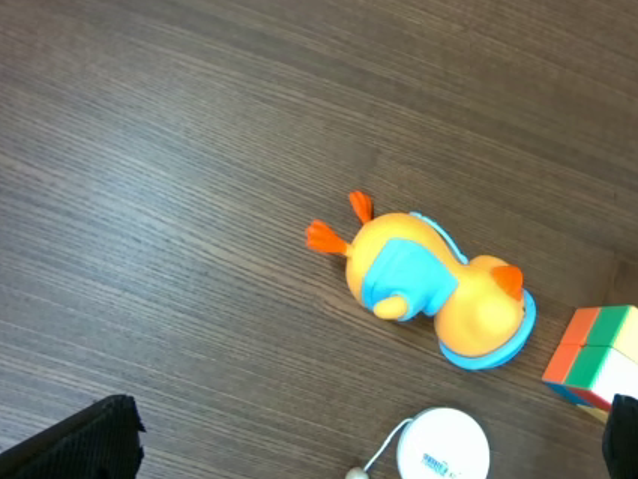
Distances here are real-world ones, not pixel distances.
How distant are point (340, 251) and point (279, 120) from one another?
96 mm

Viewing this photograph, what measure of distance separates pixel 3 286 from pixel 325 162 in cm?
18.0

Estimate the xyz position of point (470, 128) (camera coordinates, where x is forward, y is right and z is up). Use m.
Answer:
(0.295, 0.094, 0.069)

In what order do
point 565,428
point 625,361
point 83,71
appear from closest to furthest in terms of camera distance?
point 625,361 < point 565,428 < point 83,71

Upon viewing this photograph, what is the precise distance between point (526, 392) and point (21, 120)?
0.319m

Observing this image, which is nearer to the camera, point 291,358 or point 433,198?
point 291,358

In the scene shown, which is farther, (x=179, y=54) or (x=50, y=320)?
(x=179, y=54)

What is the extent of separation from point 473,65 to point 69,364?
11.35 inches

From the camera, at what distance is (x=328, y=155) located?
0.946 ft

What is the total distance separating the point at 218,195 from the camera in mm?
281

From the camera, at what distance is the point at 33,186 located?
0.278 metres

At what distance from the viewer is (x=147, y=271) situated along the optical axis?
0.890 feet

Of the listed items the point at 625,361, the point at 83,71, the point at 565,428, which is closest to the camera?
the point at 625,361

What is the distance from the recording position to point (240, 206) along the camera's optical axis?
0.280 metres

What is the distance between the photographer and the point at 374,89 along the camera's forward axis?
298 mm

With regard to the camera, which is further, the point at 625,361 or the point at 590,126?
the point at 590,126

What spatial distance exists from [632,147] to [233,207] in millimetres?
256

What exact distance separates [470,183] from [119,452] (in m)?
0.245

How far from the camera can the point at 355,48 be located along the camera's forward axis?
303mm

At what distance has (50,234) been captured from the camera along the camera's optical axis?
27.3 cm

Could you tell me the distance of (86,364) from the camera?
261 mm

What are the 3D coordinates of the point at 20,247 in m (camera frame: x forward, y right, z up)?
(0.272, -0.155, -0.004)

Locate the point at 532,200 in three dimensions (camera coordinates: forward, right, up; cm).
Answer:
(28.8, 13.1, 2.4)
